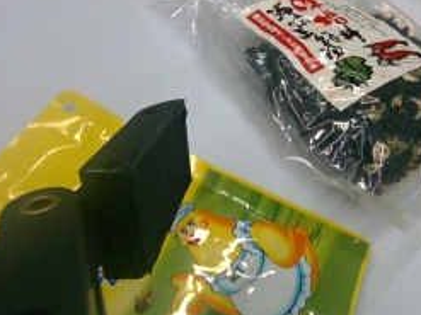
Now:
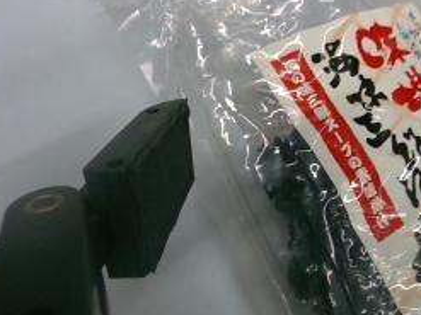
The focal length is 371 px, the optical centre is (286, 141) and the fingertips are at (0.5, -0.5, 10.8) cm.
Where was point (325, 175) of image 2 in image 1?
[277, 49]
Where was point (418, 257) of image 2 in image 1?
[334, 78]
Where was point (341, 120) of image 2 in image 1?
[285, 31]
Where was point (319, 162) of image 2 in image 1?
[274, 46]
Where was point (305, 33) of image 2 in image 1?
[262, 2]
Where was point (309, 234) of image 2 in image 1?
[273, 74]
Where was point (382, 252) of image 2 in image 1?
[314, 78]
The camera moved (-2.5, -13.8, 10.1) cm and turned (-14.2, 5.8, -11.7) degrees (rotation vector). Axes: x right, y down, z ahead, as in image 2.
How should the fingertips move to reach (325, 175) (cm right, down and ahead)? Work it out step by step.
In image 1: (277, 49)
Lens distortion: small
Corrected for the turn = (277, 49) rotated by (14.2, -5.8, 11.7) degrees = (267, -62)
Parallax in y = -62 - 175 = -237 px
Pixels from centre = -62 - 141 = -203 px
Depth = (focal length · move down - pixels from centre · move ahead) / parallax = (371 · (-13.8) - (-203) · 10.1) / (-237) = (-5119.8 - (-2050.3)) / (-237) = -3069.5 / (-237) = 13.0 cm
Right of the camera = (x - centre x) · depth / focal length = (325 - 286) · 13.0 / 371 = 1.4 cm
Down from the camera = (y - centre y) · depth / focal length = (175 - 141) · 13.0 / 371 = 1.2 cm
Offset = (right, down, depth) - fingertips = (1.4, 1.2, 13.0) - (0.5, -0.5, 10.8) = (0.9, 1.7, 2.2) cm
Would closing now pinch that exact spot? no
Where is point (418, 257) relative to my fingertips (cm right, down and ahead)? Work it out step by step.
In image 1: (334, 78)
Lens distortion: small
Corrected for the turn = (334, 78) rotated by (14.2, -5.8, 11.7) degrees = (321, -13)
Parallax in y = -13 - 257 = -270 px
Pixels from centre = -13 - 141 = -154 px
Depth = (focal length · move down - pixels from centre · move ahead) / parallax = (371 · (-13.8) - (-154) · 10.1) / (-270) = (-5119.8 - (-1555.4)) / (-270) = -3564.4 / (-270) = 13.2 cm
Right of the camera = (x - centre x) · depth / focal length = (418 - 286) · 13.2 / 371 = 4.7 cm
Down from the camera = (y - centre y) · depth / focal length = (257 - 141) · 13.2 / 371 = 4.1 cm
Offset = (right, down, depth) - fingertips = (4.7, 4.1, 13.2) - (0.5, -0.5, 10.8) = (4.2, 4.6, 2.4) cm
Would closing now pinch that exact spot? no
